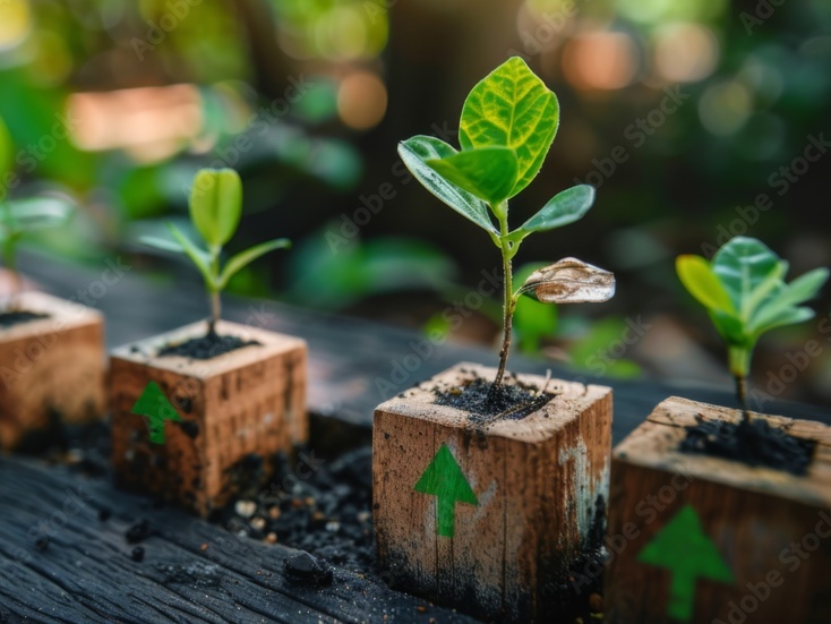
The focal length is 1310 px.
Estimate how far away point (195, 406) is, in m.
0.409
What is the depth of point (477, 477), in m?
0.342
